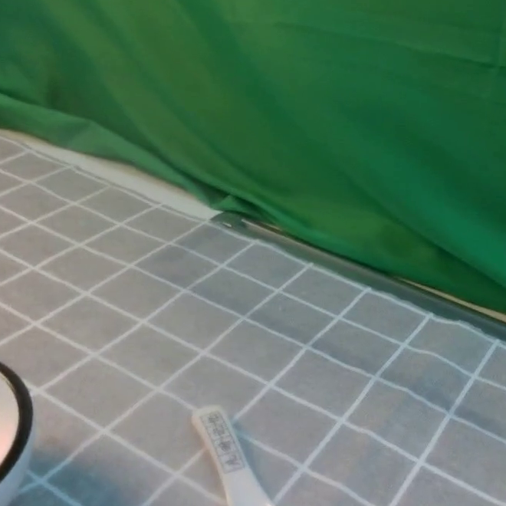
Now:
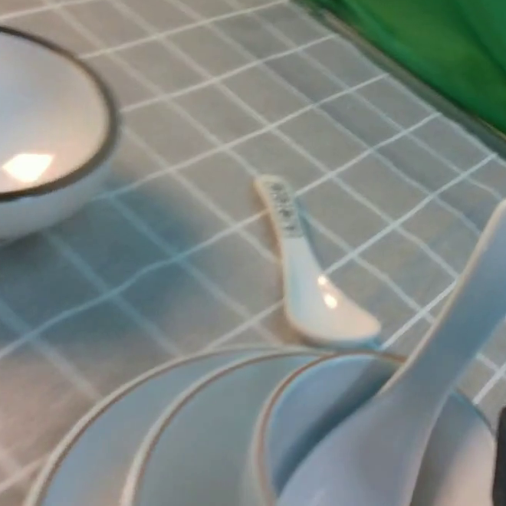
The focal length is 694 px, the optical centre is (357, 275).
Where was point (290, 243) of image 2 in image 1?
[233, 478]
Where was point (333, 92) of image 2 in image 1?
[262, 298]
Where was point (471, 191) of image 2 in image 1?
[414, 360]
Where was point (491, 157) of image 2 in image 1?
[428, 318]
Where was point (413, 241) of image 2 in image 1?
[364, 434]
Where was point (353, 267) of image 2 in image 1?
[305, 483]
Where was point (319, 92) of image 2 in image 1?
[247, 302]
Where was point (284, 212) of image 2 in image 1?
[223, 445]
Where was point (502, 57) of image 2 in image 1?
[413, 222]
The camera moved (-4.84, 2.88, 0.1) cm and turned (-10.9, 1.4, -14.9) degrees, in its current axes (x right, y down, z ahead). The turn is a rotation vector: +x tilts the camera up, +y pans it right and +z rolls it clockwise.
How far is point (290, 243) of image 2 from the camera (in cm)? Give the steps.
Match in image 1: (233, 478)
Lens distortion: small
Corrected for the turn = (233, 478) rotated by (10.9, -1.4, 14.9) degrees = (190, 303)
Shift in x = 190 − 290 = -100 px
Pixels from centre = 190 − 357 = -167 px
Depth = (focal length × move right − pixels from centre × move ahead) / shift = (694 × (-4.84) − (-167) × 0.1) / (-100) = (-3358.96 − (-16.7)) / (-100) = -3342.26 / (-100) = 33.4 cm
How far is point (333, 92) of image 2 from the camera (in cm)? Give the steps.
Match in image 1: (262, 298)
Lens distortion: small
Corrected for the turn = (262, 298) rotated by (10.9, -1.4, 14.9) degrees = (258, 138)
Shift in x = 258 − 333 = -75 px
Pixels from centre = 258 − 357 = -99 px
Depth = (focal length × move right − pixels from centre × move ahead) / shift = (694 × (-4.84) − (-99) × 0.1) / (-75) = (-3358.96 − (-9.9)) / (-75) = -3349.06 / (-75) = 44.7 cm
